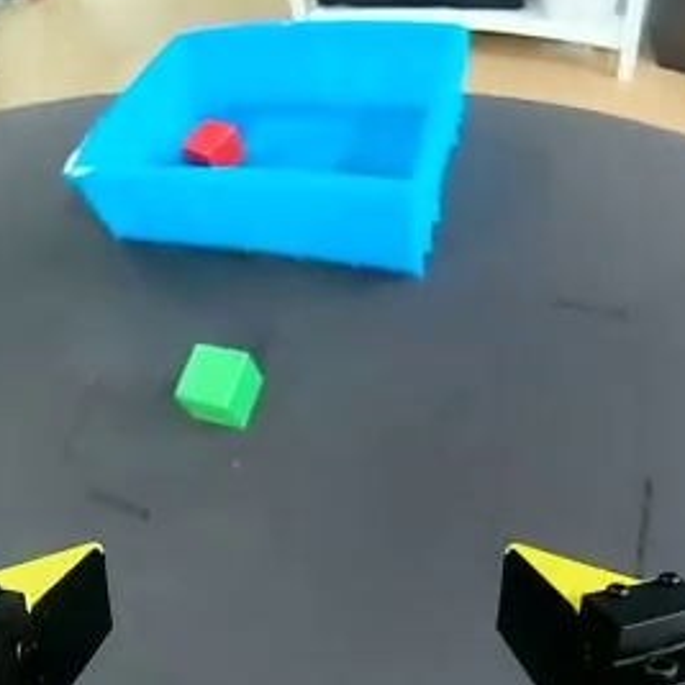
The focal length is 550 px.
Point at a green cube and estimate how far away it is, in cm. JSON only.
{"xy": [219, 386], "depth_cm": 25.6}
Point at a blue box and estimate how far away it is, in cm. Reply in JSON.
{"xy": [262, 227], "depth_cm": 29.7}
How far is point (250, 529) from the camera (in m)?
0.249
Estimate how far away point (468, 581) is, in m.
0.218
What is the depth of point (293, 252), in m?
0.312
